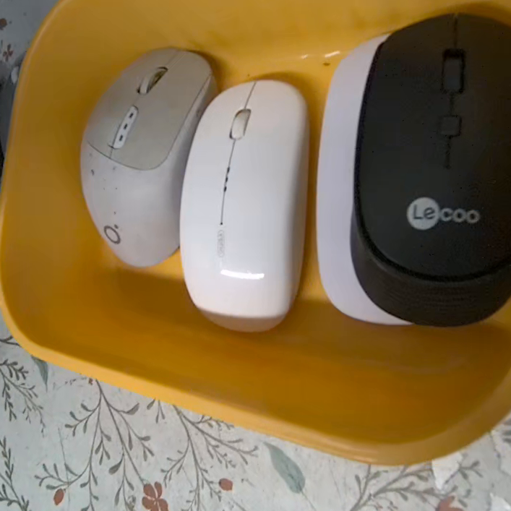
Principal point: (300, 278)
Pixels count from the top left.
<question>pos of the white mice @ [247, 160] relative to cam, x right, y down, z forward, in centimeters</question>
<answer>-1.8, -4.5, 21.5</answer>
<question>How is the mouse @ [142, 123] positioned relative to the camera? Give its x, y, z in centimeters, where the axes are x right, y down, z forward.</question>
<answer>-7.1, -6.7, 23.9</answer>
